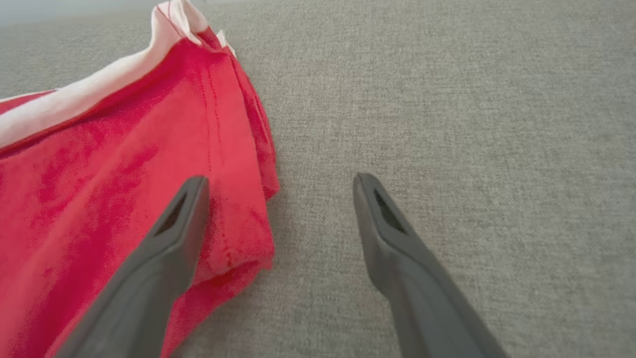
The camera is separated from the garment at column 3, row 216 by 14.5 cm.
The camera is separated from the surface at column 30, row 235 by 14.1 cm.
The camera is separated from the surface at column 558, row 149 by 17.3 cm.
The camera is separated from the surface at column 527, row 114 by 18.4 cm.
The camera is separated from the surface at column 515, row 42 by 21.7 cm.
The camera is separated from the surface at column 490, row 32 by 22.5 cm.
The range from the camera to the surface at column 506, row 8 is 23.8 cm.
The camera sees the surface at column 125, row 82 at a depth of 17.4 cm.
